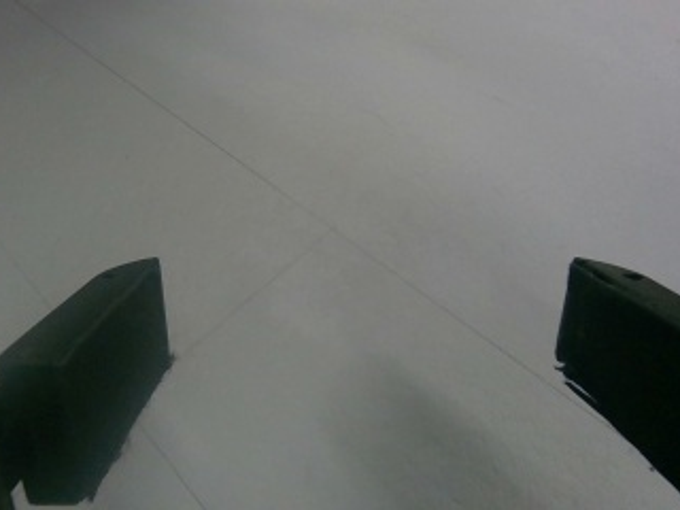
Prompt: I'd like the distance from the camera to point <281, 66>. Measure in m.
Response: ~0.243 meters

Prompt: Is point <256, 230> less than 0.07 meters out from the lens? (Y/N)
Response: N

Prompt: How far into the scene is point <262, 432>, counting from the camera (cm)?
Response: ~13.6 centimeters

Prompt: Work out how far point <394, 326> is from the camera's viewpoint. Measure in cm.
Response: ~15.6 centimeters

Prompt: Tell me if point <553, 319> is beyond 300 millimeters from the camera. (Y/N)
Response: N

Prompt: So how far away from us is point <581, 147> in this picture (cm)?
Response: ~20.6 centimeters

